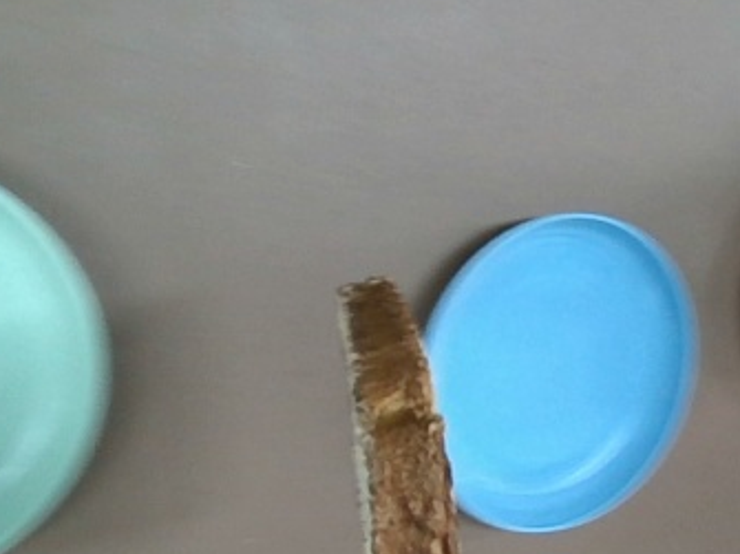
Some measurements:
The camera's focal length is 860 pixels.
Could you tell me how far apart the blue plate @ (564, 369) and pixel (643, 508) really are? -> approximately 0.139 metres
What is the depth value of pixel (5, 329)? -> approximately 0.408 metres
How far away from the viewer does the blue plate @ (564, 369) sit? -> approximately 0.533 metres
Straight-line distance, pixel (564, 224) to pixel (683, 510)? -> approximately 0.255 metres
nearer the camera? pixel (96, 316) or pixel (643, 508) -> pixel (96, 316)
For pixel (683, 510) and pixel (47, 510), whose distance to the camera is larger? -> pixel (683, 510)
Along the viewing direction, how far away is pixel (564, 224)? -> approximately 0.503 metres
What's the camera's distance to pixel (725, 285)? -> approximately 0.587 metres
